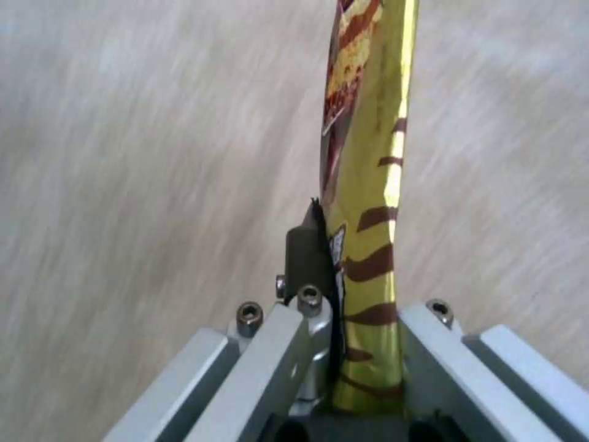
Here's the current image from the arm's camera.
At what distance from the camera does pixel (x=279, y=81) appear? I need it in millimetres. 303 mm
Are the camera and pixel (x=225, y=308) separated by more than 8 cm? yep
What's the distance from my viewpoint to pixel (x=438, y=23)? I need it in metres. 0.383 m
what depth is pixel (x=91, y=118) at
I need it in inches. 10.0 in
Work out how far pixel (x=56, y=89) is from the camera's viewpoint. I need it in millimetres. 266 mm
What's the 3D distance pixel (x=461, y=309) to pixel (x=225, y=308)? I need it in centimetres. 16.7 cm
